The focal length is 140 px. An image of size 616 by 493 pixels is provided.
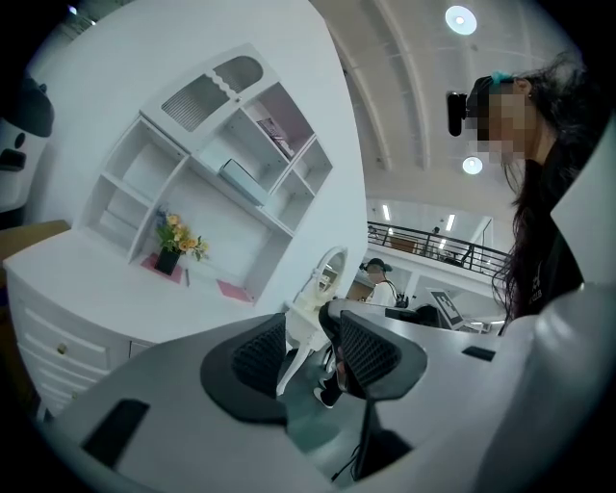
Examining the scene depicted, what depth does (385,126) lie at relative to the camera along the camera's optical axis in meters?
3.822

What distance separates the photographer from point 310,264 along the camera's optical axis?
160.1 centimetres

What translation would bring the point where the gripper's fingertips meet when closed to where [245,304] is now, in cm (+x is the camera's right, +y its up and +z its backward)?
(-40.8, -32.5, -71.0)

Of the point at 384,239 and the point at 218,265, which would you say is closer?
the point at 218,265

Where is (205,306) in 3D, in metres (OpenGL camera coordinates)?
(-0.476, -0.286, -0.546)

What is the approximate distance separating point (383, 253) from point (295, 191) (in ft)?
13.611

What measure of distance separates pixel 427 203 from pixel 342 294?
5143 millimetres

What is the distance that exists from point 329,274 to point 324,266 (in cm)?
36.5

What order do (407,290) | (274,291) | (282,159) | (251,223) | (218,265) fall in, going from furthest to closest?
1. (407,290)
2. (274,291)
3. (251,223)
4. (218,265)
5. (282,159)

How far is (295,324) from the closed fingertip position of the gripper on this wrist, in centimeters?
136.8

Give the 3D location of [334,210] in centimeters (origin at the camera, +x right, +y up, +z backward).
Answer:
(28.4, 39.7, -168.5)

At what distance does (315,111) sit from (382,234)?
4725 mm

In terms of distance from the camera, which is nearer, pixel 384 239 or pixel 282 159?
pixel 282 159

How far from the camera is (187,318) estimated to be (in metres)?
0.402

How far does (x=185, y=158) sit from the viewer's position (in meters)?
0.439

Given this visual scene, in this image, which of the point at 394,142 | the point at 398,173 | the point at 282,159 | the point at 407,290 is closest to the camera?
the point at 282,159

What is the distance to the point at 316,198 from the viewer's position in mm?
1035

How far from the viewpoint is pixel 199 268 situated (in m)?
0.782

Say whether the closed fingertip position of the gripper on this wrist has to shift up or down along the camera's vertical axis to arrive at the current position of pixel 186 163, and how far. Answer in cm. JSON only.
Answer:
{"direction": "up", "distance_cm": 41.5}

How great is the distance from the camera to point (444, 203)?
13.981 feet

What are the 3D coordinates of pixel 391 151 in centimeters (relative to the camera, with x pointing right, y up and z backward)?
(306.3, 350.5, -456.4)

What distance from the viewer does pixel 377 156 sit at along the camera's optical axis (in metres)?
4.945

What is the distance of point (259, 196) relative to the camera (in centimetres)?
65.0

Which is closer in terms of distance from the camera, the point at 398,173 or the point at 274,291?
the point at 274,291

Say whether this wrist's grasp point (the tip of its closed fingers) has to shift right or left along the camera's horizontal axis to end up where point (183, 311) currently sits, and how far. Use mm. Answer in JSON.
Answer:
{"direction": "left", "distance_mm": 488}

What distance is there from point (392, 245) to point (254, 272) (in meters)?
4.878

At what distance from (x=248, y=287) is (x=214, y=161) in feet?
2.828
